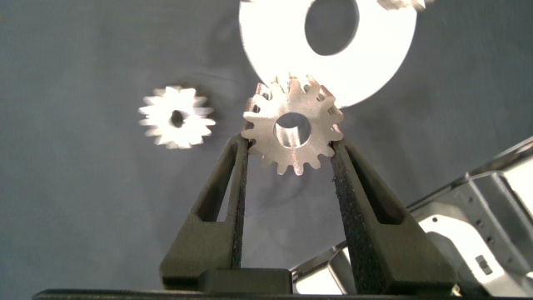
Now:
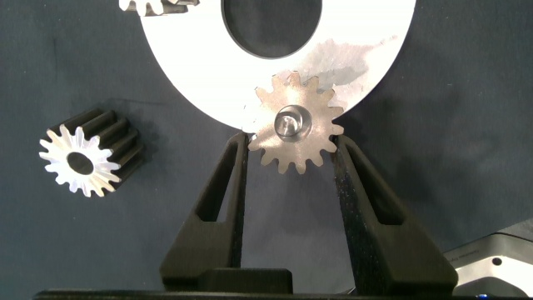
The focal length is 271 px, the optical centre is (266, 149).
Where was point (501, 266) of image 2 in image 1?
[437, 222]
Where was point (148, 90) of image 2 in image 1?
[231, 70]
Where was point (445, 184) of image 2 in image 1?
[414, 151]
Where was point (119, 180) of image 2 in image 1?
[209, 134]
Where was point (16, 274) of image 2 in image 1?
[39, 244]
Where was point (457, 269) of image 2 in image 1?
hidden
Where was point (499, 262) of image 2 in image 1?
[436, 219]
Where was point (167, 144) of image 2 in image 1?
[234, 113]
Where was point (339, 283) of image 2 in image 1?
[340, 234]
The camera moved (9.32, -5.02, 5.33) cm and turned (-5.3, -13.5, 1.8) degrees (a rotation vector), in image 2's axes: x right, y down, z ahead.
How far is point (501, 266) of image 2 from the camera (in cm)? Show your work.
In image 1: (437, 222)
Lens distortion: small
With the camera's turn undone = (437, 222) rotated by (5.3, 13.5, -1.8) degrees = (541, 200)
Parallax in y = 200 - 266 = -66 px
Pixels from centre = 200 - 149 = 51 px
Depth = (focal length * move down - pixels from centre * move ahead) / parallax = (271 * (-5.02) - 51 * 5.33) / (-66) = (-1360.42 - 271.83) / (-66) = -1632.25 / (-66) = 24.7 cm
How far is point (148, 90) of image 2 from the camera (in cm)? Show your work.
In image 1: (231, 70)
Lens distortion: small
With the camera's turn undone = (231, 70) rotated by (5.3, 13.5, -1.8) degrees = (292, 42)
Parallax in x = 292 - 148 = 144 px
Pixels from centre = 292 - 266 = 26 px
Depth = (focal length * move right - pixels from centre * move ahead) / parallax = (271 * 9.32 - 26 * 5.33) / 144 = (2525.72 - 138.58) / 144 = 2387.14 / 144 = 16.6 cm
